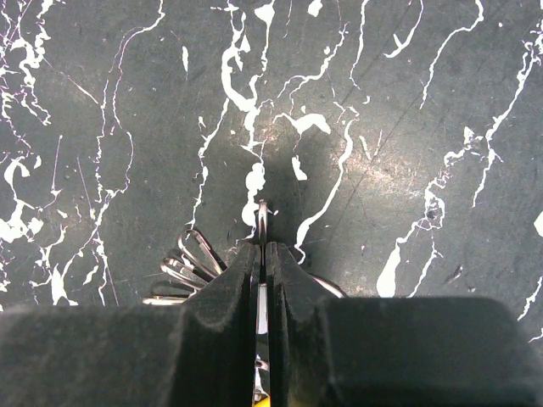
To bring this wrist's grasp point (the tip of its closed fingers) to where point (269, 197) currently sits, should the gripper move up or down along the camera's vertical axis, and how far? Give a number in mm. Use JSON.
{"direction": "up", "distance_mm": 21}

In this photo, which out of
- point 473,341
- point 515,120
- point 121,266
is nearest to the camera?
point 473,341

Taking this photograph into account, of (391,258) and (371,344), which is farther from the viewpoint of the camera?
(391,258)

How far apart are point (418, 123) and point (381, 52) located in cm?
3.4

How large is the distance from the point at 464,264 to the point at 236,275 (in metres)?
0.108

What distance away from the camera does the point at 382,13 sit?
13.7cm

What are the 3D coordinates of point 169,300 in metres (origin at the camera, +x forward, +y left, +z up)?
(0.159, 0.049, -0.045)

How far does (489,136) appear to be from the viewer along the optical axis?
14.0 centimetres

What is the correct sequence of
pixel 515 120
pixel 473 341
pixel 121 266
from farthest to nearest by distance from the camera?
pixel 121 266, pixel 515 120, pixel 473 341

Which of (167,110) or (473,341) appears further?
(167,110)

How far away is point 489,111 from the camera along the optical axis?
0.456 feet

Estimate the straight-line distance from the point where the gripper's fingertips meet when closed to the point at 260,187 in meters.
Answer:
0.025

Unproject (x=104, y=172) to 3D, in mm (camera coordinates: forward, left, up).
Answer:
(154, 78, 16)

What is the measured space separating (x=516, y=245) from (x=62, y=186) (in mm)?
209

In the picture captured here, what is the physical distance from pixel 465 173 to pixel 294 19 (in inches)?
3.86

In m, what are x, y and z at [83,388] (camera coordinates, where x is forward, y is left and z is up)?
(0.029, 0.017, -0.016)

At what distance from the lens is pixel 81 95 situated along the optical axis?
15.1 centimetres

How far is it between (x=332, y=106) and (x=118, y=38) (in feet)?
0.325

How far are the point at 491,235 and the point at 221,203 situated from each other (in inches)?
4.76

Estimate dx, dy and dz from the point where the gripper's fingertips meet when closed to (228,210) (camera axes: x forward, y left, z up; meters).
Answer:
(0.003, 0.012, 0.015)

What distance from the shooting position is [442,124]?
0.463ft

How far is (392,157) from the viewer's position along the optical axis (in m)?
0.144

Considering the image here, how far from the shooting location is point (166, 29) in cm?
14.4

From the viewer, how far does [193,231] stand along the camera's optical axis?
0.155m

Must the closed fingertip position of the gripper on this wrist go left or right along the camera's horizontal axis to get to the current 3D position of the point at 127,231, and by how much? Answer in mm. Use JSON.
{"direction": "left", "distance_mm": 60}

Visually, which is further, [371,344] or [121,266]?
[121,266]

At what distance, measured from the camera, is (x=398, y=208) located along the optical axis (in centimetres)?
14.7
